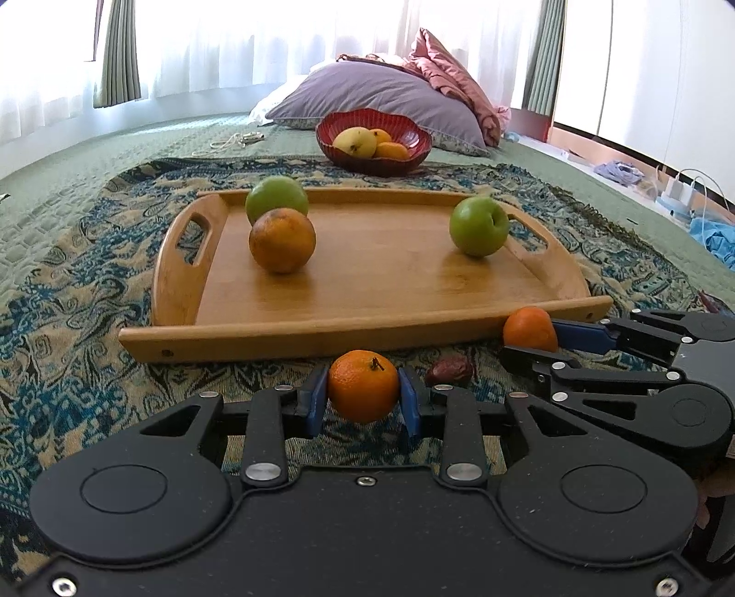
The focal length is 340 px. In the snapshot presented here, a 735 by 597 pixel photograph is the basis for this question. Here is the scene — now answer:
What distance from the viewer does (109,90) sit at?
102.7 cm

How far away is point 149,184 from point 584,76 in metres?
1.79

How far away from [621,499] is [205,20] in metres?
1.89

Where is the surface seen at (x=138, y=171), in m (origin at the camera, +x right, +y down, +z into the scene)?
(-0.397, -0.207, 0.480)

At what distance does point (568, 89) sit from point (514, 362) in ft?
5.94

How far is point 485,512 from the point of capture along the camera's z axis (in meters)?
0.05

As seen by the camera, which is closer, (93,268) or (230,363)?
(230,363)

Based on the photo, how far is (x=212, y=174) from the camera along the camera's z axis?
498 mm

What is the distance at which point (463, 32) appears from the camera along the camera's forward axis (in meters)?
1.34

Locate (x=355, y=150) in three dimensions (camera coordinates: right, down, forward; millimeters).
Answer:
(-16, -231, 540)

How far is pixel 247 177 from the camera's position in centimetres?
48.6

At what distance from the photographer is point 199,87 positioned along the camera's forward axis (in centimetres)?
132.1

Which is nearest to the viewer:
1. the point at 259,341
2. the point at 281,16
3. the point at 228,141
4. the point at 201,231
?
the point at 259,341

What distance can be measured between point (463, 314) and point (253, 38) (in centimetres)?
168.6

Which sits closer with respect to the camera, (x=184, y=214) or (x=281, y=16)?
(x=184, y=214)

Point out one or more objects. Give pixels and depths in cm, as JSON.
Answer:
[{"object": "wooden tray", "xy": [368, 294], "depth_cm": 25.7}, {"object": "purple pillow", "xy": [381, 99], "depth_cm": 90.0}, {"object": "small tangerine", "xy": [362, 385], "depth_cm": 12.4}, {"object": "red bowl", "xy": [358, 164], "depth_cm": 54.9}]

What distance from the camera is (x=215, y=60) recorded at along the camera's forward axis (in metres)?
1.26

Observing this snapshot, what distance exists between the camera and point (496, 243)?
11.70 inches
